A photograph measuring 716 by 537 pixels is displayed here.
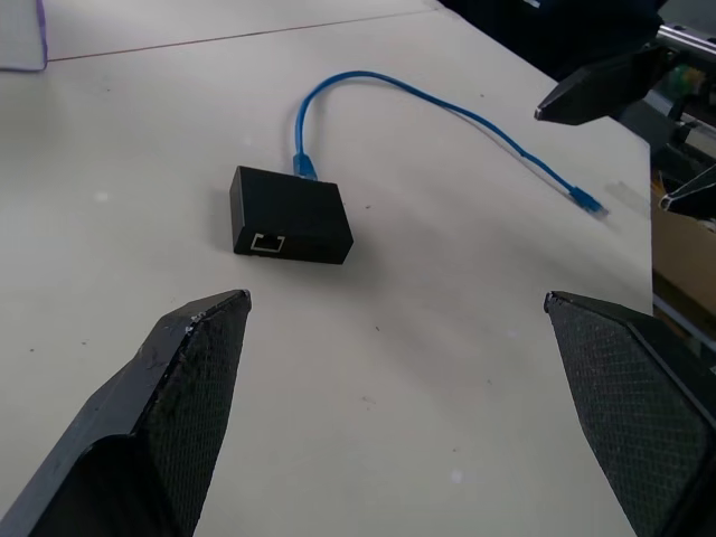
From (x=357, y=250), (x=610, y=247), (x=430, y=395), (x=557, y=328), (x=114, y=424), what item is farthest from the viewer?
(x=610, y=247)

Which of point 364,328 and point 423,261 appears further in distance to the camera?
point 423,261

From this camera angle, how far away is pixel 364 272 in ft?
0.750

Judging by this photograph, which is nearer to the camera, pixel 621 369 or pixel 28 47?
pixel 621 369

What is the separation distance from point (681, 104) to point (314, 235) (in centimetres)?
19.2

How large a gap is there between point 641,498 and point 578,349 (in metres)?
0.028

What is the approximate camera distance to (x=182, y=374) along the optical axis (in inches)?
2.64

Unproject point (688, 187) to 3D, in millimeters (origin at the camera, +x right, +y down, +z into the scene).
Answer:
(139, -35, 184)

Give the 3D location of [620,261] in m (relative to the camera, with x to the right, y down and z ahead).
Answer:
(0.210, -0.008, 0.351)

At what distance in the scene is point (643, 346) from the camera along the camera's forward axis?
69 millimetres

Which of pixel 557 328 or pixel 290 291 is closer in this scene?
pixel 557 328

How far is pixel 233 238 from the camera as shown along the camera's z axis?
206 mm

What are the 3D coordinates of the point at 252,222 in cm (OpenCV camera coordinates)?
(-4.7, -2.2, 19.6)

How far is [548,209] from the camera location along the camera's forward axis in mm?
360

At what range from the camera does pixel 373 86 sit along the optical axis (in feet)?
1.239

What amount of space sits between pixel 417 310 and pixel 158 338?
0.165m

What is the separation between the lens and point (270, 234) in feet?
0.656

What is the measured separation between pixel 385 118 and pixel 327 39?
0.120m

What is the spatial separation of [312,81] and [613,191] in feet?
1.033

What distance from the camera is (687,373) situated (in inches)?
2.51

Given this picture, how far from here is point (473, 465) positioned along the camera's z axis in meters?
0.177

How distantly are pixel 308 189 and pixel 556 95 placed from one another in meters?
0.128

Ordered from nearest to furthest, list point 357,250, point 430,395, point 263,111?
1. point 430,395
2. point 357,250
3. point 263,111
